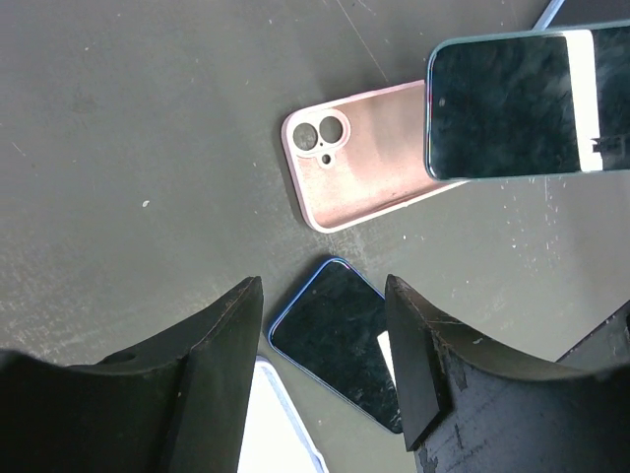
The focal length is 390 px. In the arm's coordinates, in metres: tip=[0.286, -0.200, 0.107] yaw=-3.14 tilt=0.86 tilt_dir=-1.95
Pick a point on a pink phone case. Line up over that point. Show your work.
Pink phone case: at (368, 174)
Where the gripper would land: (263, 255)
Error right in the image ≈ 0.071 m
Error up in the image ≈ 0.050 m
Image right, in the arm's axes = (cos(yaw), sin(yaw)) = (cos(-3.14), sin(-3.14)) = (-1.000, -0.002)
Image up, in the arm's axes = (-sin(yaw), cos(yaw)) = (0.002, -1.000)
Move = error right · image right + error up · image up = 0.071 · (-1.000, -0.002) + 0.050 · (0.002, -1.000) = (-0.071, -0.050) m
Goal = tip + move = (0.286, -0.200) + (-0.071, -0.050) = (0.215, -0.250) m
Length of the move = √((-0.071)² + (-0.050)²) = 0.087 m
Lined up before the move (within 0.02 m)? 0.087 ≥ 0.02, so no
